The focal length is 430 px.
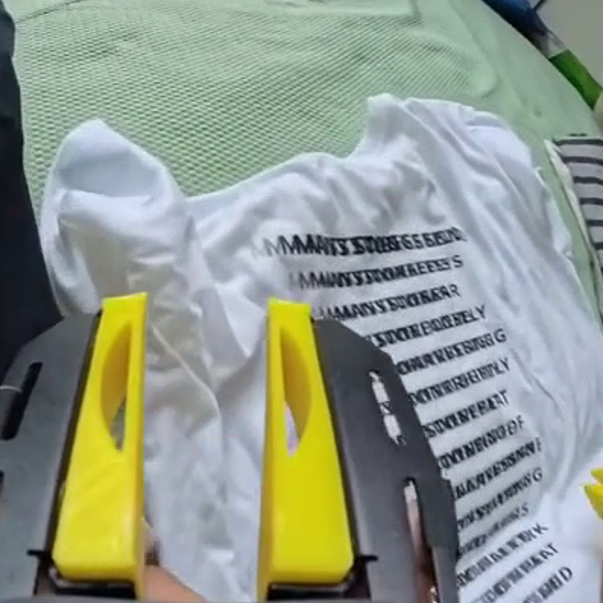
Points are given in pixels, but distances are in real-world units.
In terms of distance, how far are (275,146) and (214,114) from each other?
0.240 ft

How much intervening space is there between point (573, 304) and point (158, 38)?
639mm

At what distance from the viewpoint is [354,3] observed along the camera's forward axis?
0.73 m

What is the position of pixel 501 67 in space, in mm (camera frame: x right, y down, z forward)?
(484, -533, 874)

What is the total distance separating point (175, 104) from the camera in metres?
0.41

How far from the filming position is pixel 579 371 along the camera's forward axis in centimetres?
49.5

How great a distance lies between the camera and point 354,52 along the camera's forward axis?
2.004ft

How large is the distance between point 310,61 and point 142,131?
292 millimetres

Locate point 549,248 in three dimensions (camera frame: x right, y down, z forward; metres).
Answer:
(0.350, -0.076, 0.558)

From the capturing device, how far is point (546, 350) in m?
0.47

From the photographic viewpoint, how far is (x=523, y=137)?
703 millimetres

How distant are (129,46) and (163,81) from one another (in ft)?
0.25

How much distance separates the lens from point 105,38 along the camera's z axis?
41.5 cm

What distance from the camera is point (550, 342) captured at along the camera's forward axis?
485 millimetres

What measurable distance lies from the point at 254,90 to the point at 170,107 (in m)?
0.11

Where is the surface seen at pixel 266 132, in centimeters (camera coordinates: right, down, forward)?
(-3.3, -18.3, 44.7)

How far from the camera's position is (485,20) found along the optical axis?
1050mm
